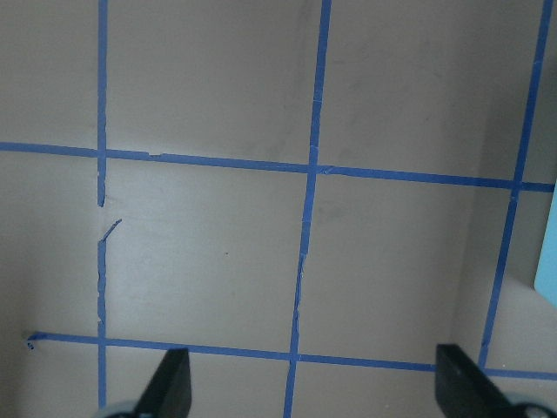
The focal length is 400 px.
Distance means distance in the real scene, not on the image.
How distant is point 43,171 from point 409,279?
0.458m

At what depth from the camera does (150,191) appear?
0.480 metres

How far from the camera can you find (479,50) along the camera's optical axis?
44.2 centimetres

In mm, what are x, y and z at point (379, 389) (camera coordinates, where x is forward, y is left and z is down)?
(522, -127, 233)

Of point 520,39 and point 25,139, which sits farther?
point 25,139

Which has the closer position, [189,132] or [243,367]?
[189,132]

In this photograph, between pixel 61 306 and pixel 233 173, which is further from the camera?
pixel 61 306

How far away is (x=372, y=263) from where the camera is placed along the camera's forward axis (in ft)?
1.609

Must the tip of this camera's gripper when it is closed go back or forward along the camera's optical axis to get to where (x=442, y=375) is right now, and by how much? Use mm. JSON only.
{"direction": "back", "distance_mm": 21}

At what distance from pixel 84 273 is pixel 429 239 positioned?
1.387 ft

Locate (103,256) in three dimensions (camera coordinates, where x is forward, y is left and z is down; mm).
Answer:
(497, 218, 58)

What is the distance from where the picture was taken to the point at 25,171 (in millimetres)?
479

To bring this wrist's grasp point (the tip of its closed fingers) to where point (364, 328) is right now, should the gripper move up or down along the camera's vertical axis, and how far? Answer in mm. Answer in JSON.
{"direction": "down", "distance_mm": 92}

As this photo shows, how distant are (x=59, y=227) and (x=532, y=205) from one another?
0.564m

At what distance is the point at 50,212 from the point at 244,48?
30.3cm

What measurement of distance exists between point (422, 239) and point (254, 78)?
271 mm

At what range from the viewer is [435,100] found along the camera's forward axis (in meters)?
0.453

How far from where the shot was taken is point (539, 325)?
0.501 m

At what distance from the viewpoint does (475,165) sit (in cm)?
46.6

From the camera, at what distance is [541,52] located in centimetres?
44.1

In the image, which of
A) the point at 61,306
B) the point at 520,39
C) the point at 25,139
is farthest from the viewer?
the point at 61,306

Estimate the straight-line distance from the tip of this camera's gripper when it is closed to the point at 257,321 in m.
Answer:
0.360

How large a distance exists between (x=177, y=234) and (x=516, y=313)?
1.405 feet

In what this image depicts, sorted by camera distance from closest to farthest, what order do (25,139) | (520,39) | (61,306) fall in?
(520,39), (25,139), (61,306)

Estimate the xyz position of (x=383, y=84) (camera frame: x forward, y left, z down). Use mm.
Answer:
(451, -115, -138)

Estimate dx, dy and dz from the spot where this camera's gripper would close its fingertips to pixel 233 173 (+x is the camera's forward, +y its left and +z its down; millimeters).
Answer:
(314, 66, -99)

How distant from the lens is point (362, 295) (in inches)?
19.63
